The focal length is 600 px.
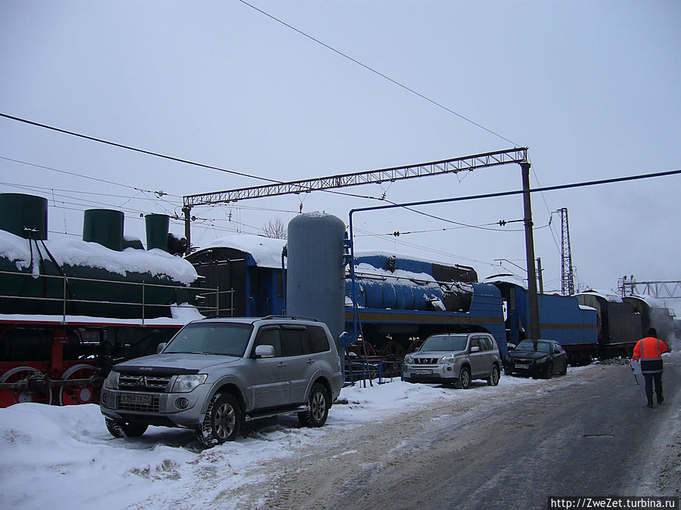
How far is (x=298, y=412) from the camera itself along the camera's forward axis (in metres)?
9.71

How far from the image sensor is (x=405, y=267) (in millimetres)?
22578

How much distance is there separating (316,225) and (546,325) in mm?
17684

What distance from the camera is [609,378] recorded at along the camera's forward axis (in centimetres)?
2150

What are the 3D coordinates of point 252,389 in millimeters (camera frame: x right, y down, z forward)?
(-1267, 1936, 8562)

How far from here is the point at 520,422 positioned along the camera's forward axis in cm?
1064

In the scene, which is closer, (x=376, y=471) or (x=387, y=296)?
(x=376, y=471)

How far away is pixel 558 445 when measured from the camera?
842 centimetres

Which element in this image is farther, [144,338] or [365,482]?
[144,338]

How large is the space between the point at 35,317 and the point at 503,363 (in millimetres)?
16714

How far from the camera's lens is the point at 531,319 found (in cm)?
2495

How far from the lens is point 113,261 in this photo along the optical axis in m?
12.0

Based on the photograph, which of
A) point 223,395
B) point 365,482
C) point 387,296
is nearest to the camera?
point 365,482

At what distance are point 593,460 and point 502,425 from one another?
3037 mm

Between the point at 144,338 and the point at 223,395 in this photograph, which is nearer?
the point at 223,395

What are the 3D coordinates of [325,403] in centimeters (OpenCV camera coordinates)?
(-26, 256, 1030)

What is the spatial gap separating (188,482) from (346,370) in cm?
1153

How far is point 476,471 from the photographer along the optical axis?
6.91 m

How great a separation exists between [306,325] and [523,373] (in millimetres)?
13327

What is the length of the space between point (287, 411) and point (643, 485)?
5.06 m

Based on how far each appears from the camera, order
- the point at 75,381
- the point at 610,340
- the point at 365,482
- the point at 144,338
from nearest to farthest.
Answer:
the point at 365,482, the point at 75,381, the point at 144,338, the point at 610,340

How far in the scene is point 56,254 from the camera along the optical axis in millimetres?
11086

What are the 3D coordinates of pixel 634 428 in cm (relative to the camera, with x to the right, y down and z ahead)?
(480, 284, 973)
